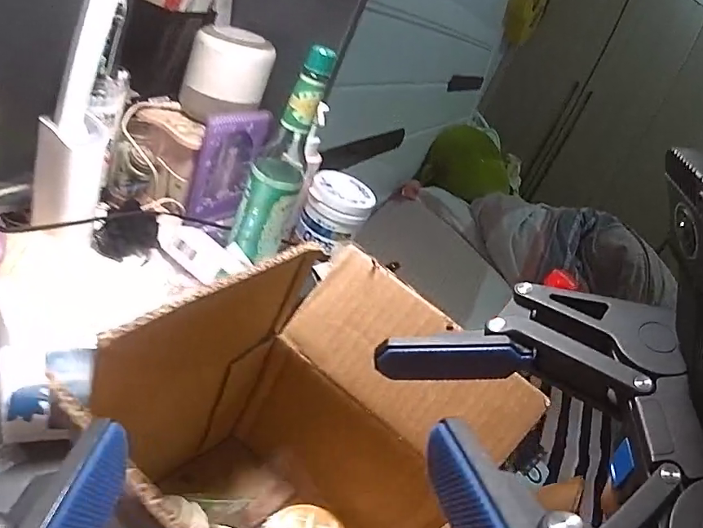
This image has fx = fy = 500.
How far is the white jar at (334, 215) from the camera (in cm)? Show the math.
Physical size ≈ 8.8 cm
Endpoints: (323, 246), (350, 175)
Apparent size = √((350 - 323)² + (246 - 175)²) = 76 px
Depth = focal length × physical size / apparent size = 500 × 8.8 / 76 = 57.9 cm
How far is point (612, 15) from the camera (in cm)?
177.7
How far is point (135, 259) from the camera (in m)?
0.452
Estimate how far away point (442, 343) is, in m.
0.183
